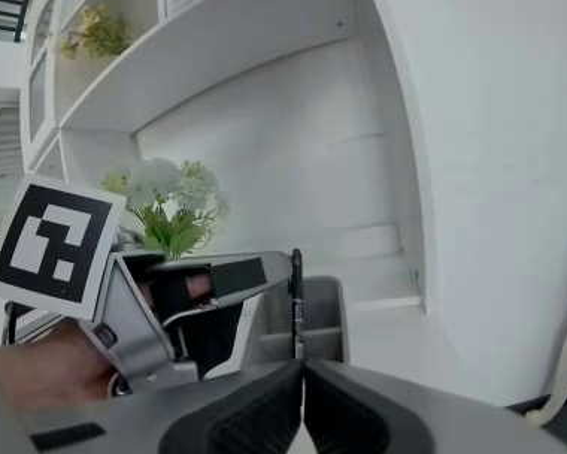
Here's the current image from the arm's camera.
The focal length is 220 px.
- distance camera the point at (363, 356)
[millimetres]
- around 223 mm
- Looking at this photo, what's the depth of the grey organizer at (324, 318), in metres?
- around 0.246 m
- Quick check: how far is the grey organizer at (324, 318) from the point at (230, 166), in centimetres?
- around 45.7 cm
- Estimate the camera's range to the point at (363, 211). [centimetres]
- around 48.7 cm
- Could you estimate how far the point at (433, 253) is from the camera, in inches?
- around 9.2 in
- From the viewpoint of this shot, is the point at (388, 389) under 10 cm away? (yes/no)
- yes
